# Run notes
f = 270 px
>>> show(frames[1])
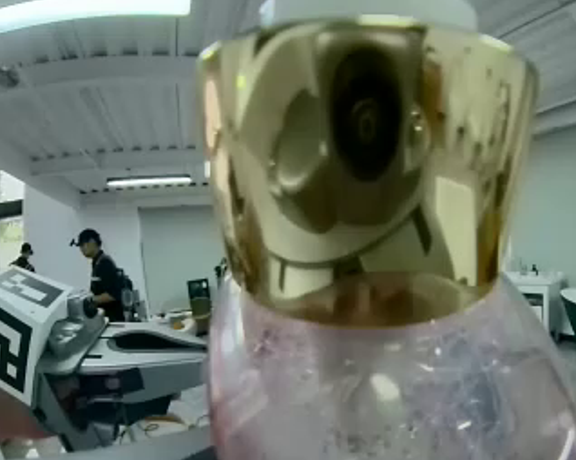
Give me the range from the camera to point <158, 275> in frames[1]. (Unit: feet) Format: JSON {"value_ft": 16.7}
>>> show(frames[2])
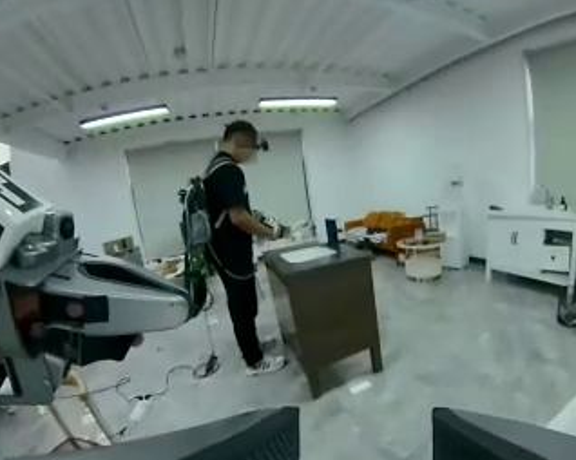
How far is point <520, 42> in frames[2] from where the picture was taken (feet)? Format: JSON {"value_ft": 6.3}
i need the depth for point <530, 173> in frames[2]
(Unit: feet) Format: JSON {"value_ft": 6.8}
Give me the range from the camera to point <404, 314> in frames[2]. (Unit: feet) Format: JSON {"value_ft": 6.9}
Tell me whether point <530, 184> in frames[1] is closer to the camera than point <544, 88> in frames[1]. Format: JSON {"value": false}
